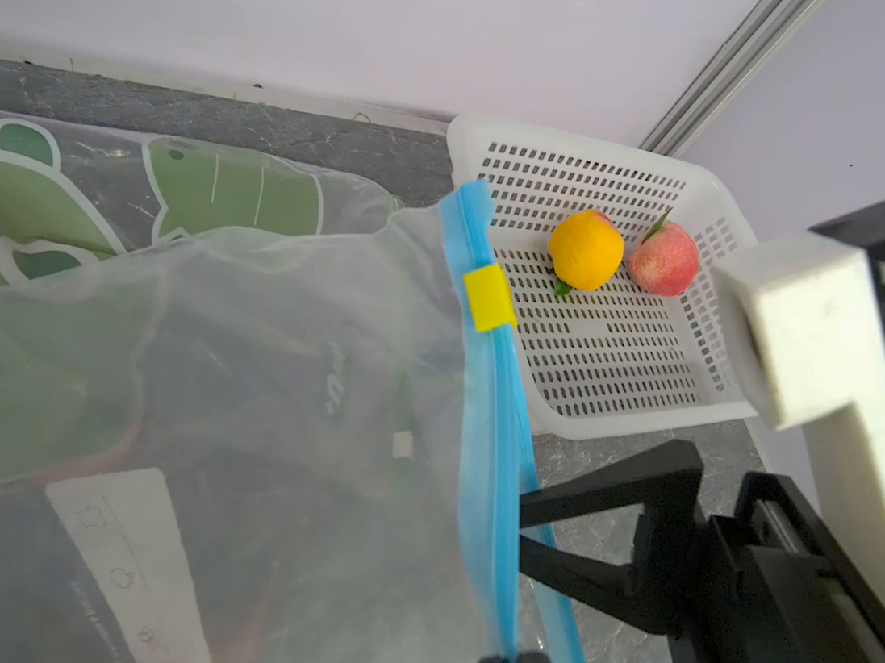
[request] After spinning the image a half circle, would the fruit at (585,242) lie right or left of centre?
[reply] left
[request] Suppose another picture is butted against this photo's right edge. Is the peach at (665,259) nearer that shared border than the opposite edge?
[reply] yes
